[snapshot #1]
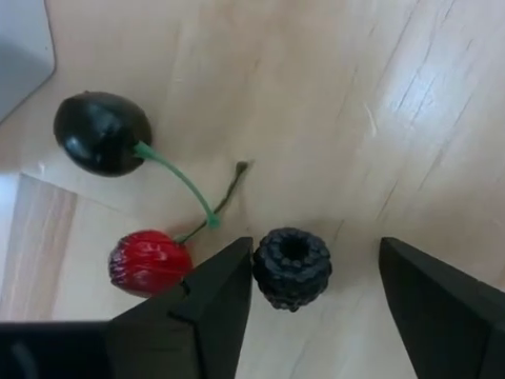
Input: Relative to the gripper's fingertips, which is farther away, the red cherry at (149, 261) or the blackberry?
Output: The red cherry
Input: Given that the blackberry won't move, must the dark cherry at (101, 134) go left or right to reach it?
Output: Right
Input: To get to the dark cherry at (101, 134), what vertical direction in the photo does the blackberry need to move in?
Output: Up
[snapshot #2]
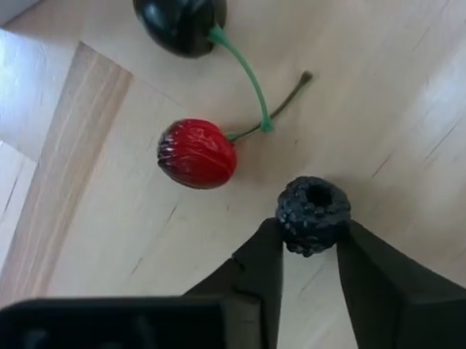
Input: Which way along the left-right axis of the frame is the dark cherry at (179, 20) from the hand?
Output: Left
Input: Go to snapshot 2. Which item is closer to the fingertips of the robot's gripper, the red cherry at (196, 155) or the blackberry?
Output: The blackberry
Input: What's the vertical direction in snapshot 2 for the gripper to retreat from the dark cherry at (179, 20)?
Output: Down
